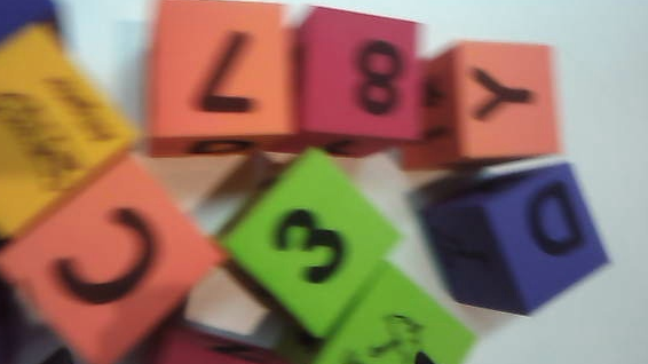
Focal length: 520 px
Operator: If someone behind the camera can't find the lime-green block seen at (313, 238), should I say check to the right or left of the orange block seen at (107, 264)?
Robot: Right
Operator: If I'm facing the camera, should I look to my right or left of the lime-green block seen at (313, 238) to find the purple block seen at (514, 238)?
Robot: Left
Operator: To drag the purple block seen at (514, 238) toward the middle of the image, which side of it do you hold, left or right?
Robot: Left
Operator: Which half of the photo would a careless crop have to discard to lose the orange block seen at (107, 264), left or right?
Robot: Left
